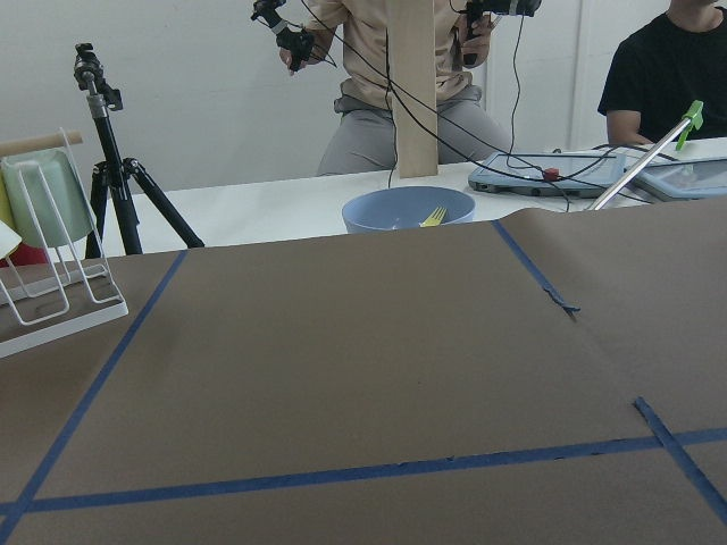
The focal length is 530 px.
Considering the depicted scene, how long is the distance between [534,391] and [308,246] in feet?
1.159

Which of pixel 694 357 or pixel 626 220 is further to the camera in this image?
pixel 626 220

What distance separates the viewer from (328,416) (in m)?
0.372

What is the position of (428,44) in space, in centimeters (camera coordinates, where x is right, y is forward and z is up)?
(13.9, 113.2, 49.5)

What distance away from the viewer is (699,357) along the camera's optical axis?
0.397 m

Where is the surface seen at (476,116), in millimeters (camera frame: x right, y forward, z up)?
(318, 1495, 451)

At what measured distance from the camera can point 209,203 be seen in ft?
3.922

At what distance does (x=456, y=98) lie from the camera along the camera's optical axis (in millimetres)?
1563

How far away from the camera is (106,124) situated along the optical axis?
0.766 metres

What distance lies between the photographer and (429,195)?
85.0 cm

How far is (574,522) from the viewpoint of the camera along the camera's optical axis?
0.281m

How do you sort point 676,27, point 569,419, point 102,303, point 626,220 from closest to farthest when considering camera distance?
1. point 569,419
2. point 102,303
3. point 626,220
4. point 676,27

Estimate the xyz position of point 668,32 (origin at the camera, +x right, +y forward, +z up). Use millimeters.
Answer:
(905, 1562, 724)

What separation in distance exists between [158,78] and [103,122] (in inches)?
66.94

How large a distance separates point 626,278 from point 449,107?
3.725 feet

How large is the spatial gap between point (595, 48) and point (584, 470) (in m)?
2.524

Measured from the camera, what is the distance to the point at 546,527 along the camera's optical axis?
0.280 m

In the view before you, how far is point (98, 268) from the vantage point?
0.618m

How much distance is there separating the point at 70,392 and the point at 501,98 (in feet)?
7.810

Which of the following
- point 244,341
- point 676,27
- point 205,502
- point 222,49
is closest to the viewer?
point 205,502

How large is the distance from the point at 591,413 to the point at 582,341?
0.088 metres

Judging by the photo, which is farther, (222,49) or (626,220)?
(222,49)

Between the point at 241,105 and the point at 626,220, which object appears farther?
the point at 241,105
